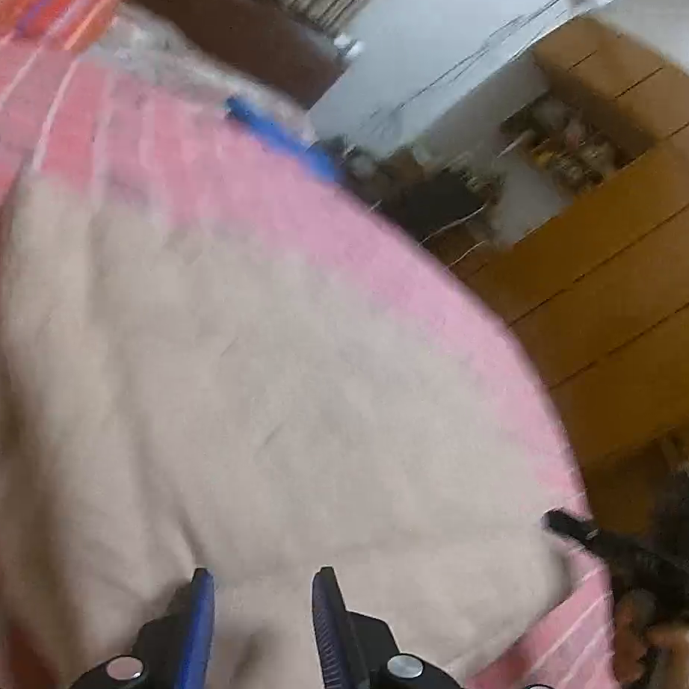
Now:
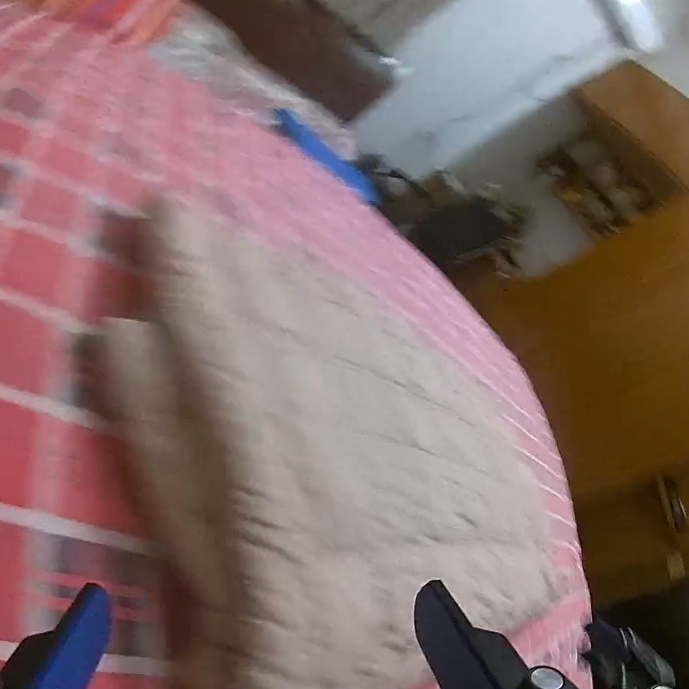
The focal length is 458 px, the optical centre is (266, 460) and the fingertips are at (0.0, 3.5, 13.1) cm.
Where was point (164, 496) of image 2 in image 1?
[1, 535]
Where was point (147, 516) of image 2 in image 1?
out of view
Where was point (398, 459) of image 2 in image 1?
[325, 451]
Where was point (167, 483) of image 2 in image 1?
[2, 518]
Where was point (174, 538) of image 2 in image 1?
[10, 588]
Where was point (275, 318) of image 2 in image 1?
[150, 301]
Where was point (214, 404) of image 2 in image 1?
[39, 410]
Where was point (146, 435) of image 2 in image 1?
out of view
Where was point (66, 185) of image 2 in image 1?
out of view
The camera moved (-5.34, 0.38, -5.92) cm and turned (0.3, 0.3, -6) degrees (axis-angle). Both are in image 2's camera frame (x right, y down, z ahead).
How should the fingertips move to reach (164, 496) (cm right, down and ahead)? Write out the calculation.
In image 1: (1, 535)
Lens distortion: too large to triangulate
Depth ≈ 18.8 cm
Right of the camera = (x − centre x) × depth / focal length = (164 − 266) × 18.8 / 458 = -4.2 cm
Down from the camera = (y − centre y) × depth / focal length = (496 − 460) × 18.8 / 458 = 1.5 cm
From the fingertips = (right, down, depth) − fingertips = (-4.2, 1.5, 18.8) − (0.0, 3.5, 13.1) = (-4.2, -2.0, 5.7) cm
Would the fingertips close on that exact spot? no
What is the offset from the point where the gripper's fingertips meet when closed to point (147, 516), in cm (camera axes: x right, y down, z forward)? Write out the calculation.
In image 1: out of view, so can't triangulate
Depth ≈ 19.5 cm
Right of the camera ≈ -5.2 cm
Down from the camera ≈ 2.5 cm
From the fingertips = (right, down, depth) − fingertips = (-5.2, 2.5, 19.5) − (0.0, 3.5, 13.1) = (-5.2, -1.0, 6.4) cm
Would the fingertips close on that exact spot? no
